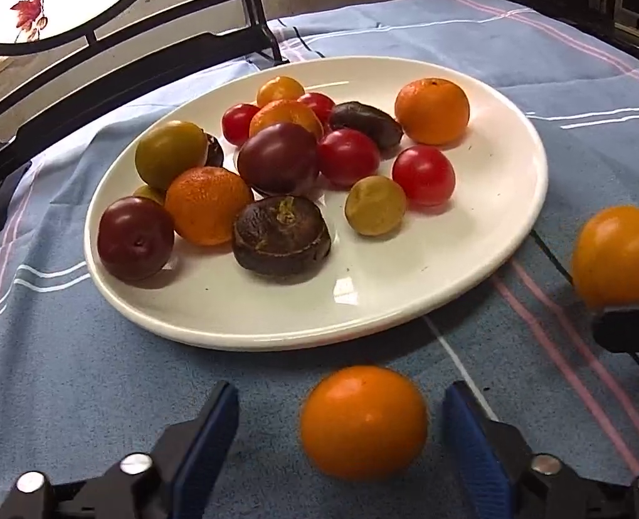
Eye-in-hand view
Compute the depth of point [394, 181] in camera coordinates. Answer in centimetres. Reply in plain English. Point [394, 181] appears at a camera distance of 17.1 centimetres.
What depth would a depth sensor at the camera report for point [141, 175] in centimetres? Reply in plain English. In camera coordinates, point [141, 175] has a depth of 18.6 centimetres.
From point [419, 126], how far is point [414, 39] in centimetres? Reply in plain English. Going straight from point [419, 126] to point [414, 39] covers 27.6 centimetres.
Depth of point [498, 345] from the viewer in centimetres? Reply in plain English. From the viewpoint of this photo, point [498, 345] is 13.6 centimetres away.
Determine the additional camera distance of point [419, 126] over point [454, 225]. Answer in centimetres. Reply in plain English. Subtracting the depth of point [454, 225] from that of point [419, 126] gives 3.6 centimetres.
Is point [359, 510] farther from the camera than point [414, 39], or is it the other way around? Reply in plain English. For point [359, 510] versus point [414, 39], the deeper object is point [414, 39].
